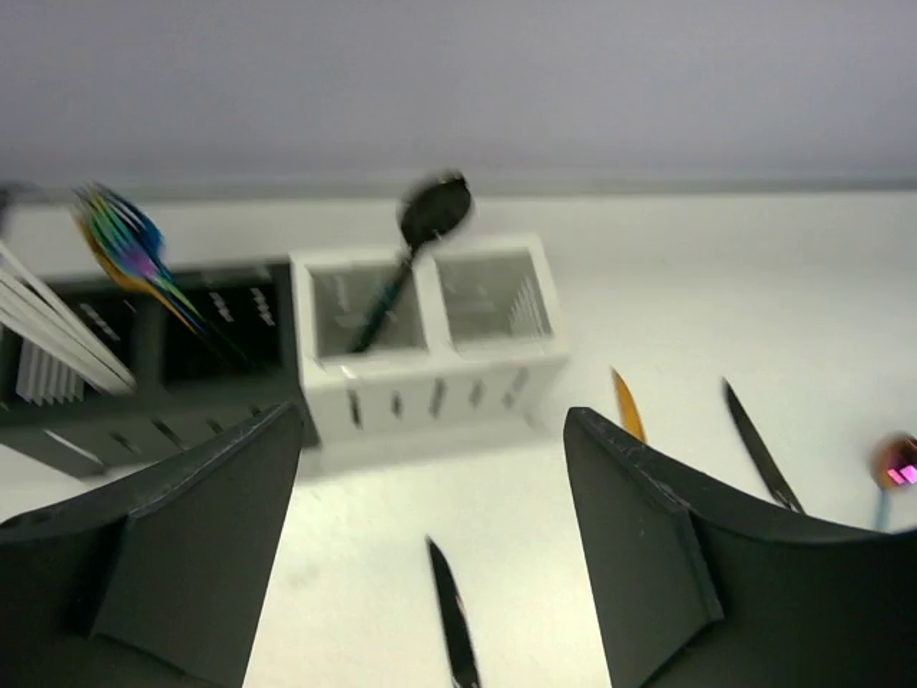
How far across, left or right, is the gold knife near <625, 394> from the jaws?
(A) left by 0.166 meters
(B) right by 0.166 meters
B

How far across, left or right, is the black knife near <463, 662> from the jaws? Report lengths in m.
right by 0.013 meters

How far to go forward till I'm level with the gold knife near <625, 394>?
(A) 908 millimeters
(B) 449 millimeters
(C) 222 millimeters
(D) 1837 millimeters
C

